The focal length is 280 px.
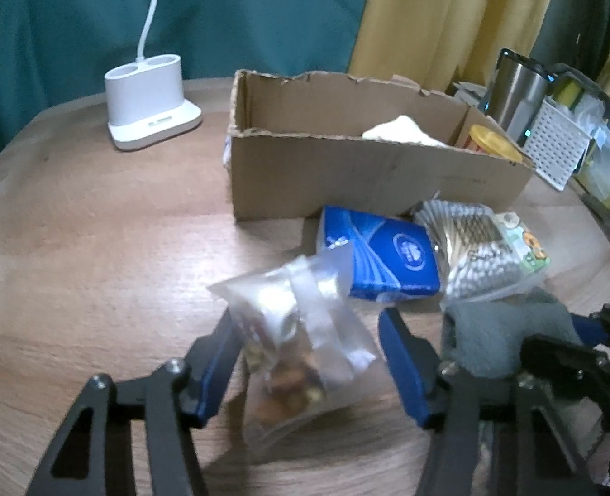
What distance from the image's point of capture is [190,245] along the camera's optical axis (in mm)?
162

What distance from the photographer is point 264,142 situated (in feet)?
0.441

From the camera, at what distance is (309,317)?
9.2cm

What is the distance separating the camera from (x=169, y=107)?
0.255 metres

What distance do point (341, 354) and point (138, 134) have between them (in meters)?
0.264

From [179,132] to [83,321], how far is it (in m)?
0.203

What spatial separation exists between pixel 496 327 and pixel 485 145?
0.491ft

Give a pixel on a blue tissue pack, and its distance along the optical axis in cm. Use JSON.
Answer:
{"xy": [384, 254], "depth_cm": 15.2}

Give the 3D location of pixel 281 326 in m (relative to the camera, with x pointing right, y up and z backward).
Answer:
(-0.008, -0.027, -0.092)

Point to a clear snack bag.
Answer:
(303,349)

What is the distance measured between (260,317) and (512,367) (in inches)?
4.96

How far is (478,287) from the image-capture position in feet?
0.480

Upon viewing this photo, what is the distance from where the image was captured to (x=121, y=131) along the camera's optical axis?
222 millimetres

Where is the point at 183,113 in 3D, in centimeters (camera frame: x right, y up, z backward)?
(-13.3, 14.6, -25.5)

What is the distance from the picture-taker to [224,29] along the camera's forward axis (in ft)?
1.029

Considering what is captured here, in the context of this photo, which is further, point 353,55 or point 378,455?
point 353,55

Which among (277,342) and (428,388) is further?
(277,342)

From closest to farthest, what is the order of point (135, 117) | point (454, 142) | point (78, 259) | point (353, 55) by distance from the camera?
point (78, 259) → point (135, 117) → point (454, 142) → point (353, 55)

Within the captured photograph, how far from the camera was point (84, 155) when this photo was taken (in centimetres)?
21.0
